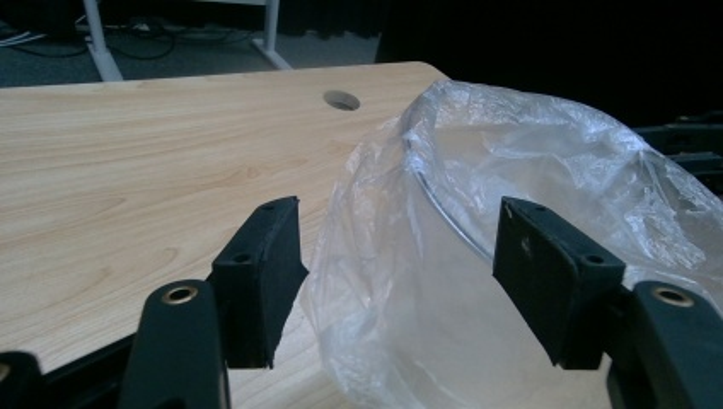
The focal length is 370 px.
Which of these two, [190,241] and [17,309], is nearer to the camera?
[17,309]

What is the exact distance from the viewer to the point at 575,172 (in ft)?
0.669

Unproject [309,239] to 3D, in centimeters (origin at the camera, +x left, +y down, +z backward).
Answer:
(4.3, 2.8, -30.6)

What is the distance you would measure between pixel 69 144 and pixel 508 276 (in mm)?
364

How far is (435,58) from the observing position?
1.269 metres

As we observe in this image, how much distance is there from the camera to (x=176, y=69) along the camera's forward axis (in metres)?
1.621

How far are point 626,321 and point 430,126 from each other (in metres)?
0.114

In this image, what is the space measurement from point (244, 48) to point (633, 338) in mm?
2157

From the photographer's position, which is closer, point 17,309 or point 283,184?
point 17,309

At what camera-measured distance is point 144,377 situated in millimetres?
49

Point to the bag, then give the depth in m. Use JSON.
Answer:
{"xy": [512, 154], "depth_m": 0.204}

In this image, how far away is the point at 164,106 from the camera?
37.9cm

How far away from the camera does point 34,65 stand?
138.5cm

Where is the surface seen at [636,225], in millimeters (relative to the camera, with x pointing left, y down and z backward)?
(-143, 11, -191)

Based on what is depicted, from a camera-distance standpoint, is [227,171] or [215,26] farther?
[215,26]

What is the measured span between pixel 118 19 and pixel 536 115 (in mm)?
2173

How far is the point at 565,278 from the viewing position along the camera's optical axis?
2.78 inches

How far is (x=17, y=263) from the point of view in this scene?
0.230 m
